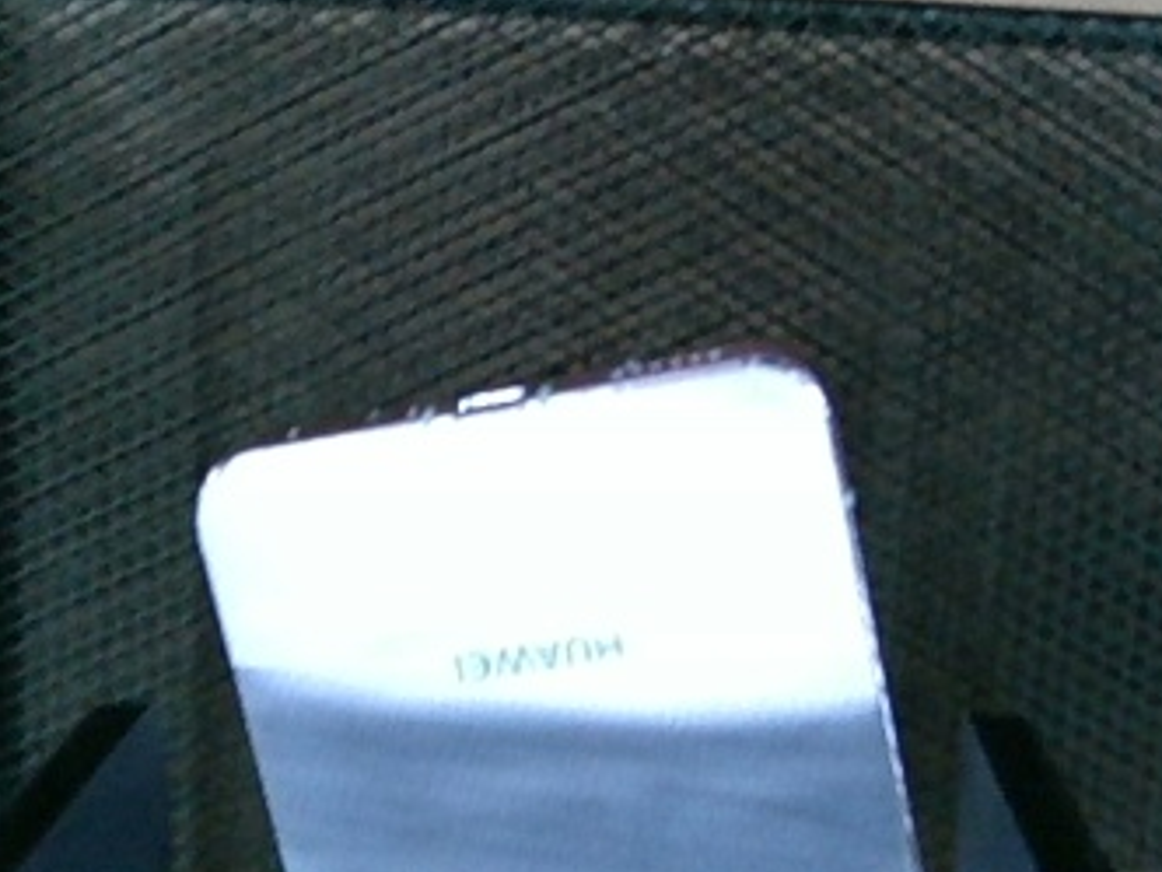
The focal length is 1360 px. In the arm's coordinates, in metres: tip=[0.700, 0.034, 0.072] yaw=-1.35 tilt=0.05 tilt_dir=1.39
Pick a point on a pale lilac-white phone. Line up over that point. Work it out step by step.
Pale lilac-white phone: at (530, 604)
Where the gripper would land: (573, 747)
Error right in the picture ≈ -0.003 m
Error up in the picture ≈ 0.022 m
Picture right, in the arm's axes = (cos(yaw), sin(yaw)) = (cos(-1.35), sin(-1.35)) = (0.219, -0.976)
Picture up, in the arm's axes = (-sin(yaw), cos(yaw)) = (0.976, 0.219)
Move = error right × picture right + error up × picture up = -0.003 × (0.219, -0.976) + 0.022 × (0.976, 0.219) = (0.021, 0.008) m
Goal = tip + move = (0.700, 0.034) + (0.021, 0.008) = (0.721, 0.042) m
Distance to move = √(0.021² + 0.008²) = 0.022 m
Lined up already (within 0.02 m)? 0.022 ≥ 0.02, so no
